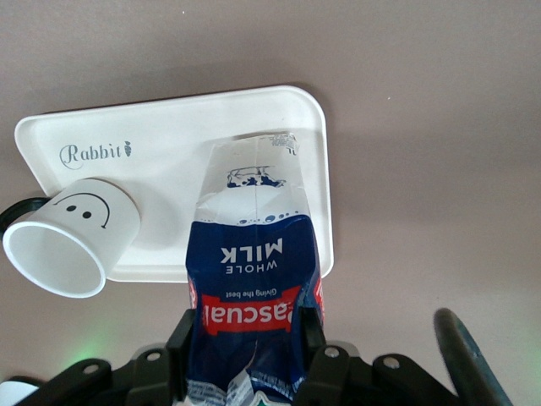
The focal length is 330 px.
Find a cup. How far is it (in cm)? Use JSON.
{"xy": [78, 233], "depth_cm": 27.7}
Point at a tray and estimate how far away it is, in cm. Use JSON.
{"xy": [149, 147], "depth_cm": 31.2}
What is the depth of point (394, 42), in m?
0.240
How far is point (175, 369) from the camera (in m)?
0.118
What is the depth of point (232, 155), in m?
0.241
